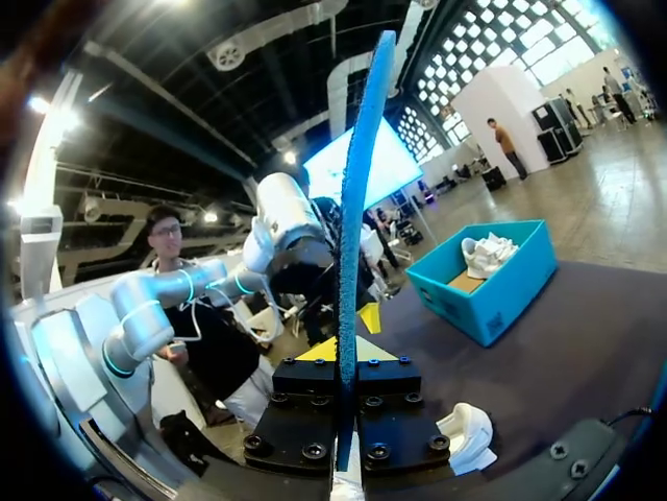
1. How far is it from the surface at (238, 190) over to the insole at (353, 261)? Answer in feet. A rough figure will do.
approximately 24 ft
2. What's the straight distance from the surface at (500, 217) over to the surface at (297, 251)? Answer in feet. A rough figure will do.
approximately 12 ft
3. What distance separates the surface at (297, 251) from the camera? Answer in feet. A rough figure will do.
approximately 1 ft
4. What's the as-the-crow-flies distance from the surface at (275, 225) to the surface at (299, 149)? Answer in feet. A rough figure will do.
approximately 22 ft
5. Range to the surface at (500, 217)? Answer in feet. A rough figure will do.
approximately 10 ft
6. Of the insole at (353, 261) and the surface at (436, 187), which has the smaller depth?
the insole at (353, 261)
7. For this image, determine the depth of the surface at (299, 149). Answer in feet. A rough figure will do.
approximately 20 ft
